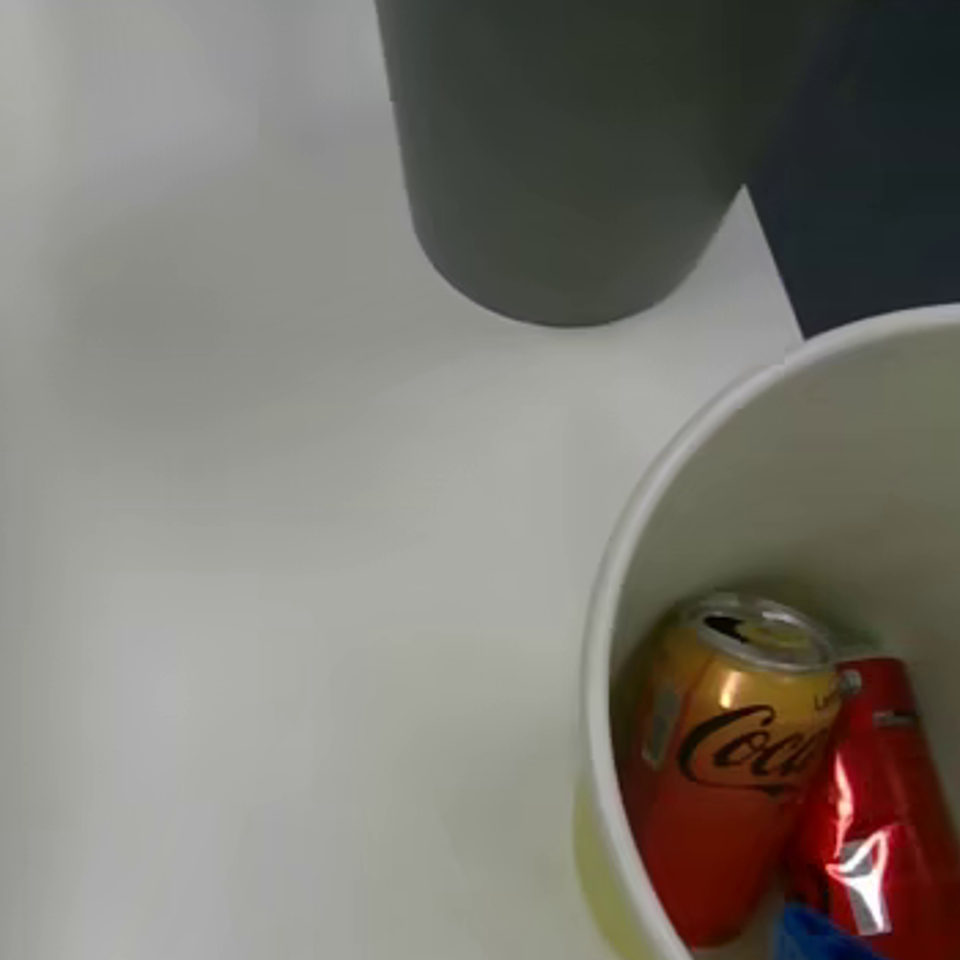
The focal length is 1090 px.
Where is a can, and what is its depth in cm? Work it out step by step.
Position in the image: (730, 722)
Edges: (631, 740), (803, 797)
Apparent size = √((803 - 631)² + (797 - 740)²) = 181 px
Physical size ≈ 6.1 cm
Distance = focal length × physical size / apparent size = 1090 × 6.1 / 181 = 36.7 cm
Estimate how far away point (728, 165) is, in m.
0.437
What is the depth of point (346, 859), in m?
0.456
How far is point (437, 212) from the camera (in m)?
0.500
